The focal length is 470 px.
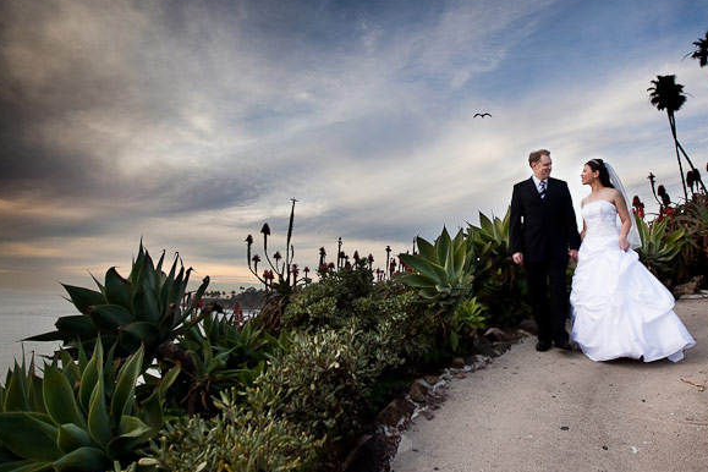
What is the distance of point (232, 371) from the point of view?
12.8ft

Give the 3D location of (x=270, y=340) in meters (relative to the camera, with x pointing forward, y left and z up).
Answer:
(4.50, 0.73, -0.95)

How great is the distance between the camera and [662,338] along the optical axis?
4661 millimetres

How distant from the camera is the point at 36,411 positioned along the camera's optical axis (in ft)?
8.85

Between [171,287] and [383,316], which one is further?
[383,316]

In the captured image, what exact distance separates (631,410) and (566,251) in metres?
2.15

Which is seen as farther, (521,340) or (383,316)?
(521,340)

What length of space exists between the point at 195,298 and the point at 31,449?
1492mm

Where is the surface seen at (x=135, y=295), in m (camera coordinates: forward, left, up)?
(3.64, 1.53, -0.42)

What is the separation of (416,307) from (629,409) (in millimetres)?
2277

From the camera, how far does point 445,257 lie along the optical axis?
17.7 feet

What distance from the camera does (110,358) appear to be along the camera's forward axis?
2.90 meters

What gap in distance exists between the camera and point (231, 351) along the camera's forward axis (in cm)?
408

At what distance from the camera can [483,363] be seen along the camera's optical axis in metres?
5.22

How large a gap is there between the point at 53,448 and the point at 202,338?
1.79 m

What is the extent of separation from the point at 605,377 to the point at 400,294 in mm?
2484

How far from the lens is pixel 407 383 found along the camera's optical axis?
14.6 ft

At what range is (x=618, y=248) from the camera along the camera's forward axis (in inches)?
203

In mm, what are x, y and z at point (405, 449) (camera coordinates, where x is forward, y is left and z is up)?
(3619, -406, -1600)

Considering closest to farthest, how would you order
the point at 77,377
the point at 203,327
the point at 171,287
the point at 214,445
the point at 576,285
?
the point at 214,445 < the point at 77,377 < the point at 171,287 < the point at 203,327 < the point at 576,285

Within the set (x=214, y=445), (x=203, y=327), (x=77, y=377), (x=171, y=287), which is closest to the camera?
(x=214, y=445)

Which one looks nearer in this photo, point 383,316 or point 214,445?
point 214,445

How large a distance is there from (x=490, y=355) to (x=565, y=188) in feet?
7.14
